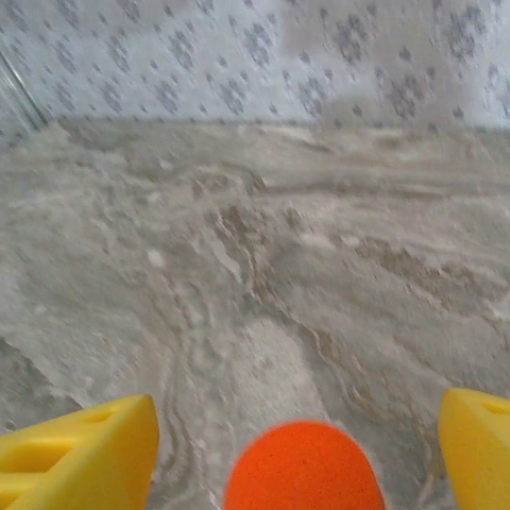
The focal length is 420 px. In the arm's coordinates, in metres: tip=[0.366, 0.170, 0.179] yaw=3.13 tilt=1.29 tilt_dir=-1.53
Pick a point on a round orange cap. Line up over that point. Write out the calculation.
Round orange cap: pixel (304, 464)
Going straight down, the gripper lands at: (329, 493)
Offset right in the picture ~ -0.008 m
Offset up in the picture ~ 0.010 m
Picture right, in the arm's axes = (cos(yaw), sin(yaw)) = (cos(3.13), sin(3.13)) = (-1.000, 0.012)
Picture up, in the arm's axes = (-sin(yaw), cos(yaw)) = (-0.012, -1.000)
Move = offset right * picture right + offset up * picture up = -0.008 * (-1.000, 0.012) + 0.010 * (-0.012, -1.000) = (0.008, -0.010) m
Target = tip + move = (0.366, 0.170) + (0.008, -0.010) = (0.374, 0.160) m
Distance to move = sqrt(0.008**2 + (-0.010)**2) = 0.013 m
Lined up already (within 0.02 m)? 0.013 < 0.02, so yes
